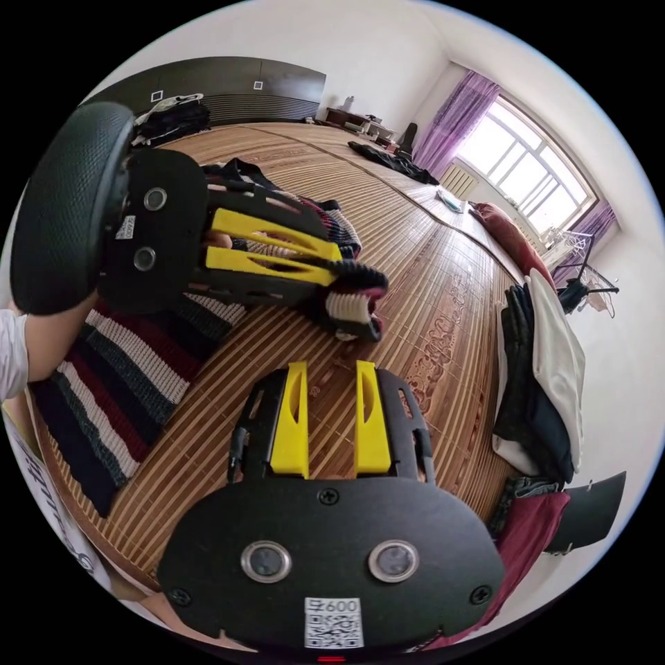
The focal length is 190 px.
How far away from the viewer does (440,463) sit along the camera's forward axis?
18.3 centimetres

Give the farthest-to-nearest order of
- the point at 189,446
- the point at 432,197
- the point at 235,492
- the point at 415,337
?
the point at 432,197 > the point at 415,337 > the point at 189,446 > the point at 235,492

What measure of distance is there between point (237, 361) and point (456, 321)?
1.130 feet

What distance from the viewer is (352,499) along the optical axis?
0.043 metres

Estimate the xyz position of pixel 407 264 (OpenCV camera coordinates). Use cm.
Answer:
(15.0, -15.3, 36.0)

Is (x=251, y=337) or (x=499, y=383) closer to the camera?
(x=251, y=337)

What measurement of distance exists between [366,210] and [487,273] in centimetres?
39.2

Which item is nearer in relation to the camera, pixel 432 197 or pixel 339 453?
pixel 339 453

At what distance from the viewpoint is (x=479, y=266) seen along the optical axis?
0.447 m

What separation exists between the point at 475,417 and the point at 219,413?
1.074 feet

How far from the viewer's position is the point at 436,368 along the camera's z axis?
245 mm

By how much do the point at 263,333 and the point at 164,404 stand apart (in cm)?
13.5

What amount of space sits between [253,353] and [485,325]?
42.1 cm

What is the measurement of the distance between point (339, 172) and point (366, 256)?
1.413ft

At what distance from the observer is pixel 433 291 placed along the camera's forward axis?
32.8 centimetres

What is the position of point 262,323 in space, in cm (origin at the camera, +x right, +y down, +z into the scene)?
(-8.1, -1.9, 21.4)

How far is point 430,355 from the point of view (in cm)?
25.3

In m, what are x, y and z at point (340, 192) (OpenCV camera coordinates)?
(0.018, -0.384, 0.425)

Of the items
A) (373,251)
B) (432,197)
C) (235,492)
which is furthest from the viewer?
(432,197)

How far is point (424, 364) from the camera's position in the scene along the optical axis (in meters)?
0.245

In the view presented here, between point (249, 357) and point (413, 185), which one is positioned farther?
point (413, 185)

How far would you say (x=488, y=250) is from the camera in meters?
0.543

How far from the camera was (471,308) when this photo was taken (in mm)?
336
